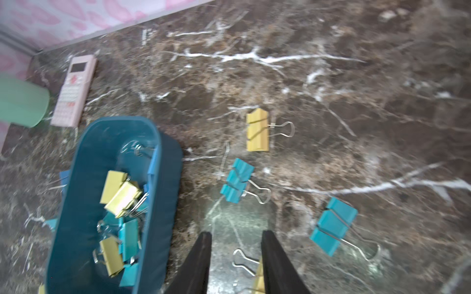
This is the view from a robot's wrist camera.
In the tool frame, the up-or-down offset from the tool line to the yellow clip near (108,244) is 15 cm down.
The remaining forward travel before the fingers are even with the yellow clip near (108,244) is 10 cm.
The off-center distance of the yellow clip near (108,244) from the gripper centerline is 20 cm to the left.
